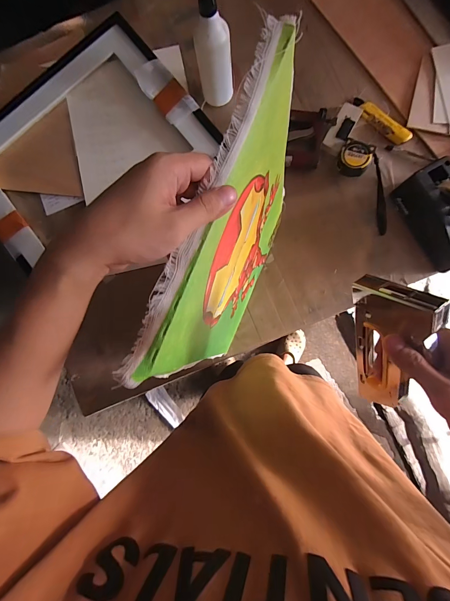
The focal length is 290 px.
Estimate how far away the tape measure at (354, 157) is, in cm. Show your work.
Endpoints: (361, 141), (348, 177)
True span: about 8.1 cm
Span in pixels = sqrt((361 - 348)^2 + (177 - 141)^2) = 38 px
Distance from the camera = focal length * true span / span in pixels = 290 * 8.1 / 38 = 61.8 cm
